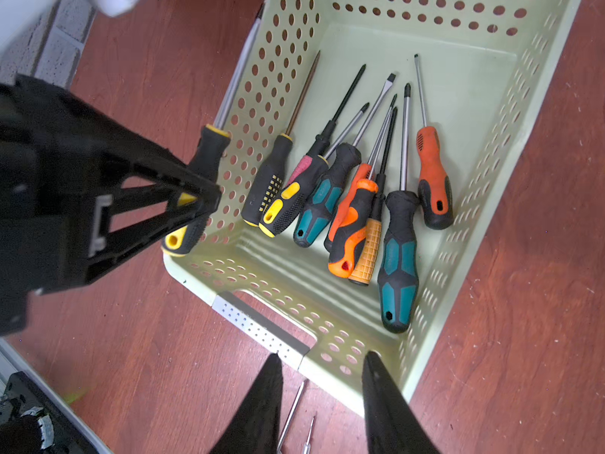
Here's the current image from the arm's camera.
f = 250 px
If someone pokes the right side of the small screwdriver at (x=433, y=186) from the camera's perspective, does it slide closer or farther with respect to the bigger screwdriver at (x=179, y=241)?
closer
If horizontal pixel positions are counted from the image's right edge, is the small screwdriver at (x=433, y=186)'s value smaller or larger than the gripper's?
smaller
